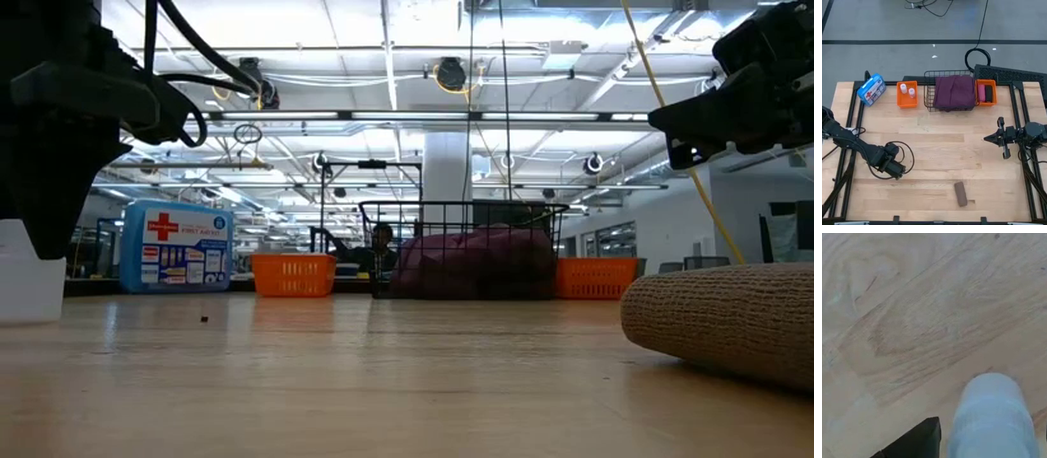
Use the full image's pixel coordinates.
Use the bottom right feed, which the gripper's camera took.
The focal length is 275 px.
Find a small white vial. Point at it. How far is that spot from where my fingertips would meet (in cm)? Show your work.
Where the fingertips would meet: at (994, 424), depth ≈ 11.0 cm
Small white vial: at (992, 438), depth ≈ 9.7 cm
Ahead = object depth − fingertip depth = 9.7 − 11.0 = -1.3 cm
Right of the fingertips ≈ -0.2 cm
Down from the fingertips ≈ 0.3 cm
Distance = √(ahead² + right² + down²) = √((-1.3)² + (-0.2)² + 0.3²) = 1.3 cm
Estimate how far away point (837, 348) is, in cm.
16.0
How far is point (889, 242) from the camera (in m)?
0.14
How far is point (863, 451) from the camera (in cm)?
17.9
